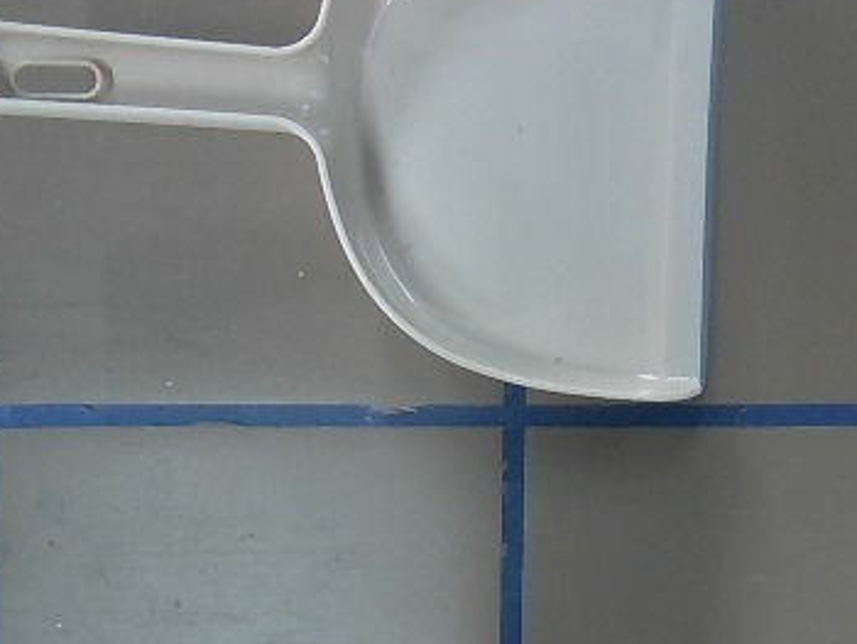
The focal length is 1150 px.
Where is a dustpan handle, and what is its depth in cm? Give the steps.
Pixel: (55, 72)
Edges: (138, 120), (144, 37)
Apparent size = √((144 - 138)² + (120 - 37)²) = 83 px
True size ≈ 3.0 cm
Distance = focal length × true size / apparent size = 1150 × 3.0 / 83 = 41.6 cm
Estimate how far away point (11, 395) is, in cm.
50.8
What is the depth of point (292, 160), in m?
0.496
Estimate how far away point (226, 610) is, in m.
0.514
